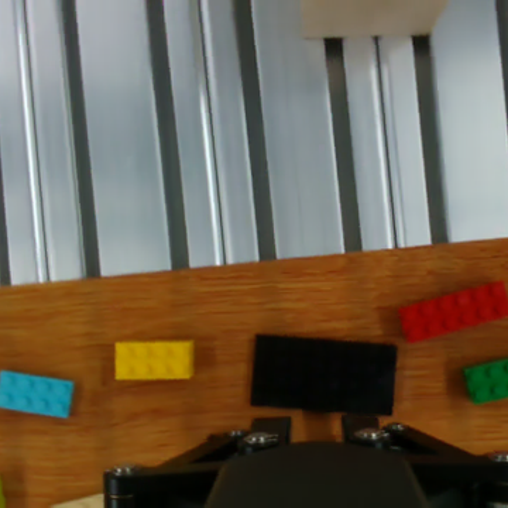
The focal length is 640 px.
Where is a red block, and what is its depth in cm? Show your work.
Pixel: (457, 311)
Edges: (402, 326), (507, 297)
Size in pixels = √((507 - 402)² + (326 - 297)²) = 109 px
True size ≈ 4.8 cm
Distance from the camera = focal length · true size / size in pixels = 640 · 4.8 / 109 = 28.2 cm
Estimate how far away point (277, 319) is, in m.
0.290
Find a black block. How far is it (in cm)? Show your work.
Pixel: (325, 374)
Edges: (252, 370), (395, 381)
Size in pixels = √((395 - 252)² + (381 - 370)²) = 143 px
True size ≈ 6.4 cm
Distance from the camera = focal length · true size / size in pixels = 640 · 6.4 / 143 = 28.6 cm
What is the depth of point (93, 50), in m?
0.292
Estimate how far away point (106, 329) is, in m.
0.288
